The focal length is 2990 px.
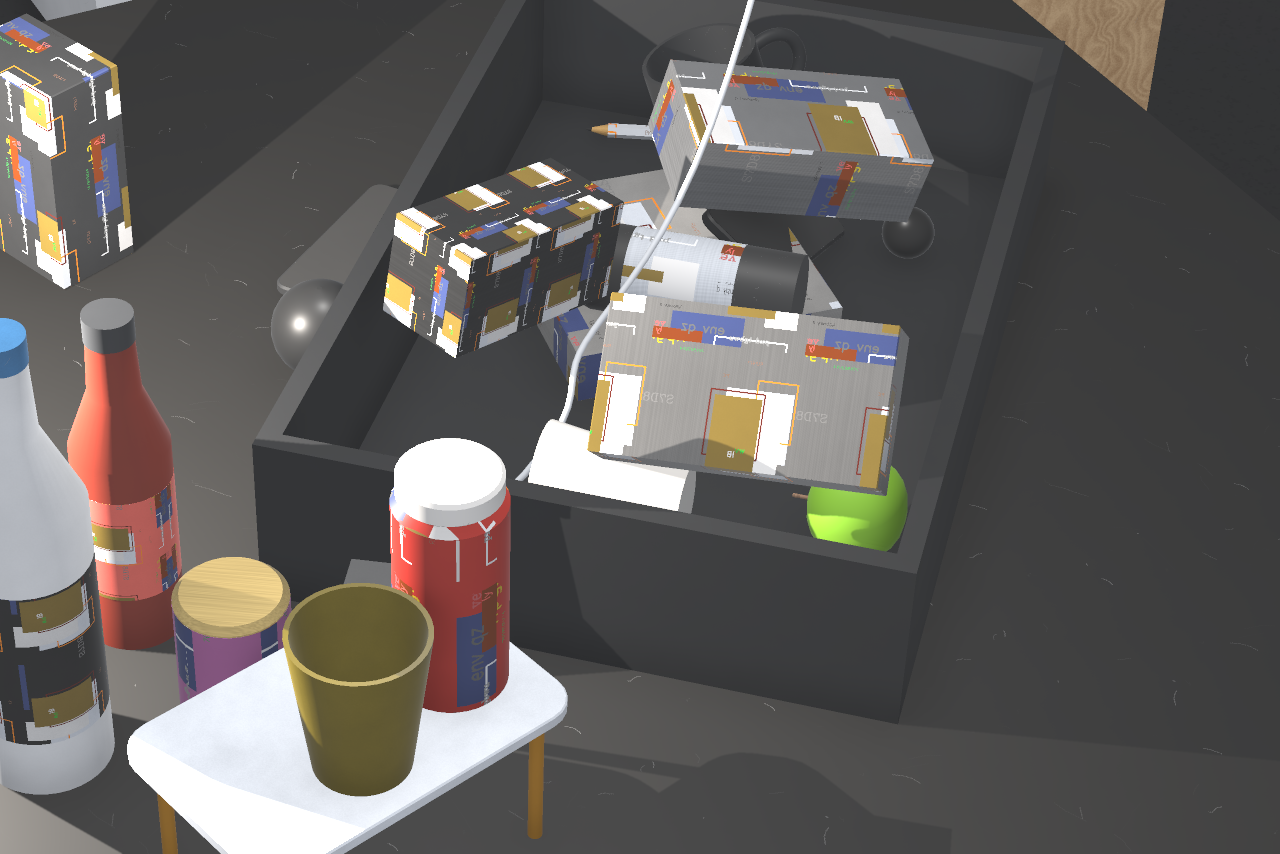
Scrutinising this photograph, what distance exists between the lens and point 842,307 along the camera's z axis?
203.1 cm

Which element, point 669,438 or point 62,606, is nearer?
point 62,606

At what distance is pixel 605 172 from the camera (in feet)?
7.262

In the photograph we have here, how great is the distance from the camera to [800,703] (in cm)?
178.8

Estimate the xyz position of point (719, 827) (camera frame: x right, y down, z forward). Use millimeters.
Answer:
(45, 229, 1708)

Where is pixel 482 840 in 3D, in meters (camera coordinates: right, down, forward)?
(-0.089, 0.234, 1.694)

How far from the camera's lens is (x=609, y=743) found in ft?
5.765

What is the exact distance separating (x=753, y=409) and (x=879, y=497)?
0.373 ft

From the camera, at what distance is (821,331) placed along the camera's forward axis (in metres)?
1.781

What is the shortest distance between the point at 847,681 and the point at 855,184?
0.429 meters

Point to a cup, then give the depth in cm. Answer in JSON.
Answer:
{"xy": [359, 716], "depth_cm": 152.7}

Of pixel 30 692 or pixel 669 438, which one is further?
pixel 669 438

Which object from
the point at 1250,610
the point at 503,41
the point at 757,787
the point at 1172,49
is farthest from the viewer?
the point at 1172,49

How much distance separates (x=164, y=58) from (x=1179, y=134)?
1497 mm

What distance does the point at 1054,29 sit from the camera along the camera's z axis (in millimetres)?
3167

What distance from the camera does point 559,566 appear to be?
1.769 meters

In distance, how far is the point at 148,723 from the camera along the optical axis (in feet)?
5.291

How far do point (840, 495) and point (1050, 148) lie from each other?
1.722ft
